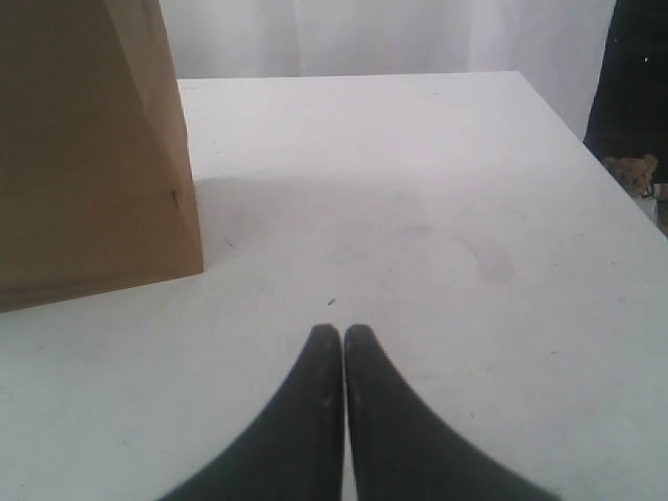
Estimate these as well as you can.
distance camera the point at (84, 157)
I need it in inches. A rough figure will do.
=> 12 inches
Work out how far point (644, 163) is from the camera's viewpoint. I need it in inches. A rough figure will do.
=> 50 inches
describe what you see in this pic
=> A pale, slightly marked tabletop with a brown box-like object at the left, dark gripper fingers at the bottom and some dark clutter past the right edge.
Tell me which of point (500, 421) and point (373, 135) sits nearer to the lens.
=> point (500, 421)
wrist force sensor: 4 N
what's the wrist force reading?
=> 4 N
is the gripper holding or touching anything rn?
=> No, there's nothing visible in the gripper's grasp.
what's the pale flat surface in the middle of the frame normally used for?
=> putting things on or working at
